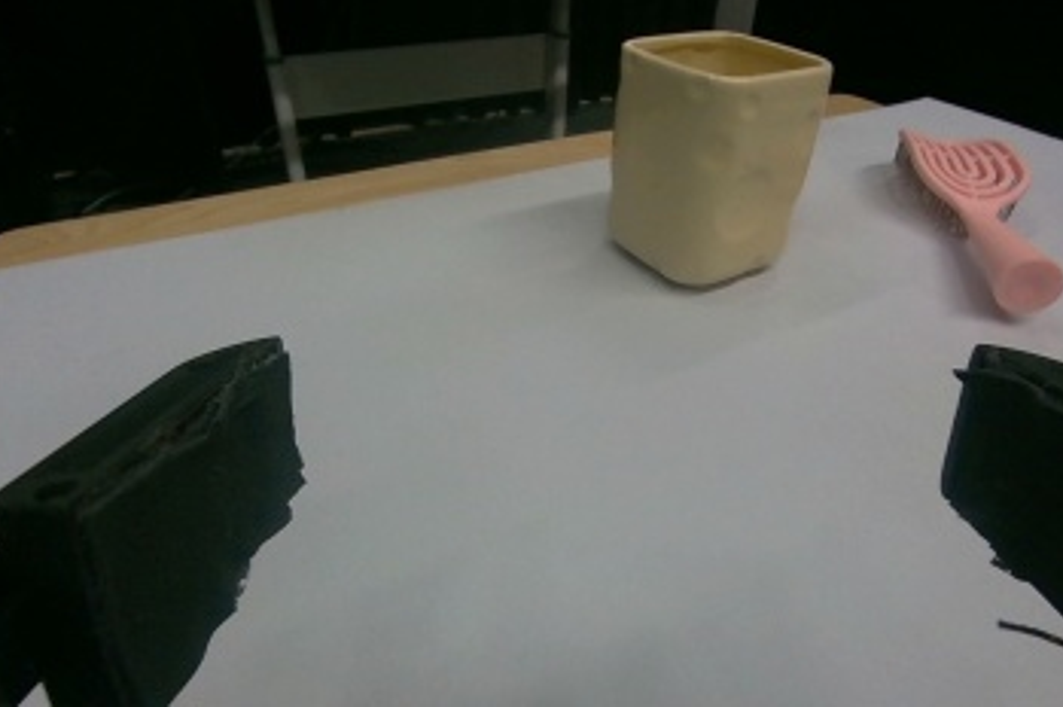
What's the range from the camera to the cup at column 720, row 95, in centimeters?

~28.8 cm

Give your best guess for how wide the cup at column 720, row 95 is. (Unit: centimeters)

~9.7 cm

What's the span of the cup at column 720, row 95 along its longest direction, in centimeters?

~13.8 cm

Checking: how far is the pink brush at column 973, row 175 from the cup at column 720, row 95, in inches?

~9.6 in

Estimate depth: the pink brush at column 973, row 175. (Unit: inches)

~16.8 in

